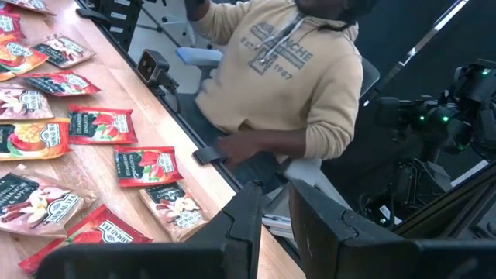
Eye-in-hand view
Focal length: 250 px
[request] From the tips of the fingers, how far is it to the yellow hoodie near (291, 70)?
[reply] The yellow hoodie near (291, 70) is 17.4 in away.
